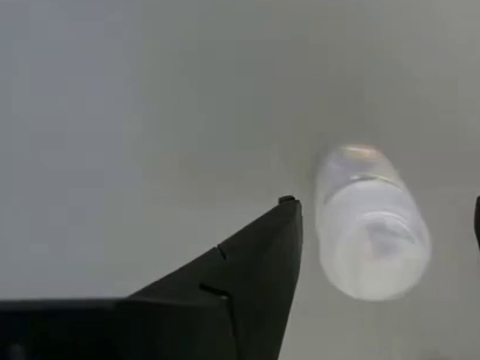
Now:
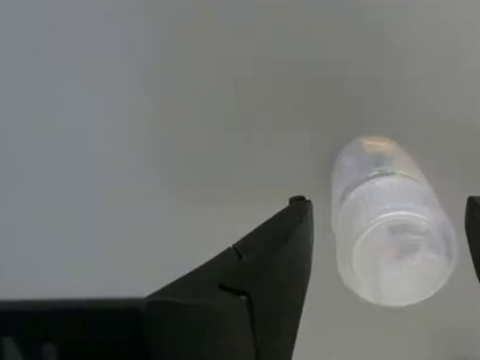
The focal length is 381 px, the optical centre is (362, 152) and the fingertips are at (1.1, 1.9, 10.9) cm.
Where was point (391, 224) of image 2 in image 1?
[371, 224]
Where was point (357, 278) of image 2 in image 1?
[339, 274]
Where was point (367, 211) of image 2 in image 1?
[349, 212]
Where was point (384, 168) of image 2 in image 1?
[365, 173]
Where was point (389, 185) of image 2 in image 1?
[370, 188]
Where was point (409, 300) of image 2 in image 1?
[387, 295]
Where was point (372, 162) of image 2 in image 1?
[355, 167]
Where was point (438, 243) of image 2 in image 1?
[414, 242]
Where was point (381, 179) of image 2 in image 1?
[363, 183]
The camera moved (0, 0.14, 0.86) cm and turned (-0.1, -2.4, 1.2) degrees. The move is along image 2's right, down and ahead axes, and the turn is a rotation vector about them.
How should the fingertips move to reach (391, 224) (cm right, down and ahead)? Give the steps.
Same point in image 1: (371, 224)
Lens distortion: small
Without the rotation = (371, 224) rotated by (0.1, 2.4, -1.2) degrees = (388, 223)
Shift in x = 388 - 391 = -3 px, too small to triangulate
Estimated depth ≈ 9.4 cm
Right of the camera = (x - centre x) * depth / focal length = (391 - 362) * 9.4 / 381 = 0.7 cm
Down from the camera = (y - centre y) * depth / focal length = (224 - 152) * 9.4 / 381 = 1.8 cm
From the fingertips = (right, down, depth) - fingertips = (0.7, 1.8, 9.4) - (1.1, 1.9, 10.9) = (-0.4, -0.1, -1.5) cm
If I closed now, would that point be between the fingertips? yes
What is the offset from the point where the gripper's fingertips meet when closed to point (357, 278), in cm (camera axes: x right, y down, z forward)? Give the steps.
Same point in image 1: (339, 274)
Lens distortion: small
Without the rotation = (339, 274) rotated by (0.1, 2.4, -1.2) degrees = (358, 273)
Shift in y = 273 - 278 = -5 px, too small to triangulate
Estimated depth ≈ 9.7 cm
Right of the camera = (x - centre x) * depth / focal length = (357 - 362) * 9.7 / 381 = -0.1 cm
Down from the camera = (y - centre y) * depth / focal length = (278 - 152) * 9.7 / 381 = 3.2 cm
From the fingertips = (right, down, depth) - fingertips = (-0.1, 3.2, 9.7) - (1.1, 1.9, 10.9) = (-1.2, 1.3, -1.2) cm
If I closed now, would that point be between the fingertips? yes
